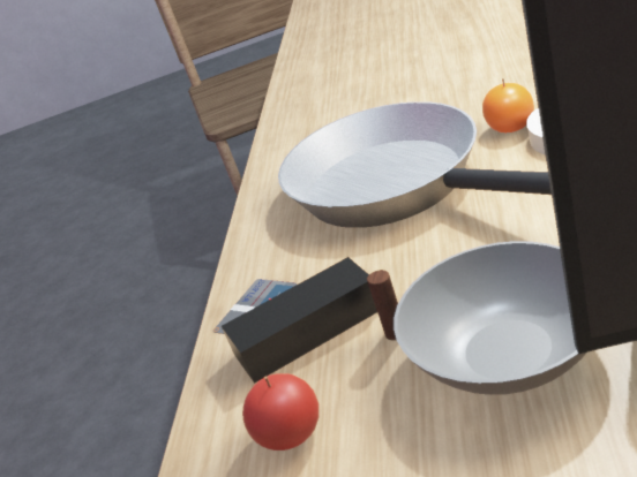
What's the distance to the pan @ x=391, y=165 from the camera position? I need it in inches. A rough figure will do. 39 inches.
What's the distance to the block @ x=300, y=319 from the camera position? I need it in inches. A rough figure will do. 29 inches.
What's the distance to the cylinder @ x=383, y=300 from the camera position? I need it in inches. A rough figure will do. 27 inches.
What's the distance to the bowl @ x=491, y=319 from the camera position? I need it in inches. A rough figure will do. 27 inches.
What's the distance to the spot at pixel x=494, y=293 from the camera position? I need it in inches. A rough figure will do. 28 inches.
What's the distance to the spot at pixel x=418, y=210 from the camera position? I need it in inches. A rough figure will do. 35 inches.
the spot at pixel x=540, y=115 vs the spot at pixel x=514, y=126, which is further away The spot at pixel x=514, y=126.
Q: distance between the cylinder @ x=383, y=300 and the spot at pixel x=96, y=371? I need it in inches. A rough figure will do. 62 inches.
